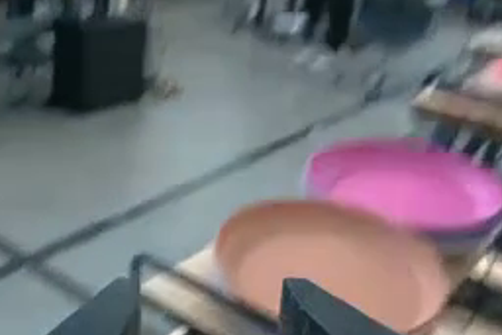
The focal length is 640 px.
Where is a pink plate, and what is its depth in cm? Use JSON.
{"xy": [416, 183], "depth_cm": 68.3}
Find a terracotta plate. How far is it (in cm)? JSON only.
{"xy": [320, 241], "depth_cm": 56.7}
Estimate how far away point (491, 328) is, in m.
0.785
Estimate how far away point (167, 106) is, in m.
4.438
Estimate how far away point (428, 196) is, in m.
0.655
